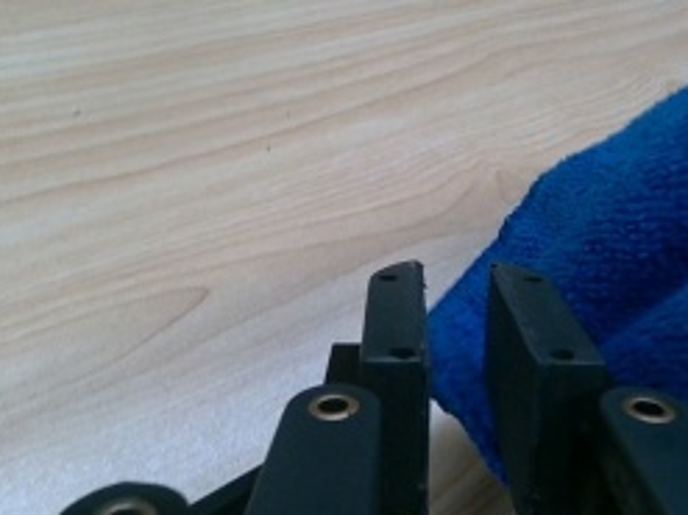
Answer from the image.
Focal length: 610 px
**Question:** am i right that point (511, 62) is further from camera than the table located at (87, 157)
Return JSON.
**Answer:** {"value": true}

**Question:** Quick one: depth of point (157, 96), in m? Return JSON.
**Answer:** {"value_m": 0.214}

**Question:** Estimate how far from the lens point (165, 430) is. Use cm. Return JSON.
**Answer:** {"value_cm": 14.6}

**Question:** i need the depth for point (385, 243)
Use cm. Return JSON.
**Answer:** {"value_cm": 18.5}

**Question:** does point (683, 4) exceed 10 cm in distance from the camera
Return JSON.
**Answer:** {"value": true}

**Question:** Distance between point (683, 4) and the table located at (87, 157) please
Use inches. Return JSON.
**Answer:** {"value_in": 11.0}

